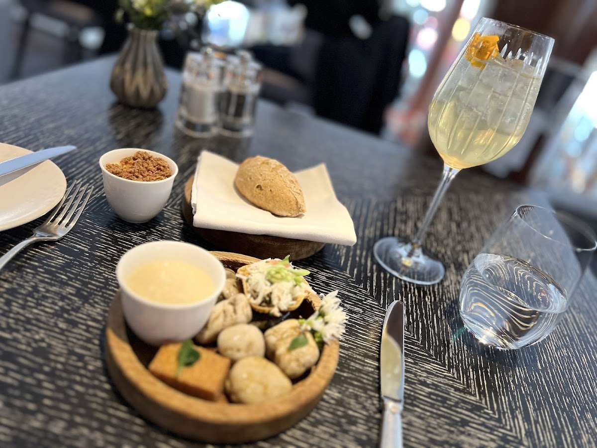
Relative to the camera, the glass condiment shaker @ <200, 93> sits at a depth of 749 mm.
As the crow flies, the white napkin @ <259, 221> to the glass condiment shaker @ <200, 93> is 277 mm.
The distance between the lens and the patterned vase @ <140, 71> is 757 mm.
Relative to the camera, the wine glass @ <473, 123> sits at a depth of 526 mm.
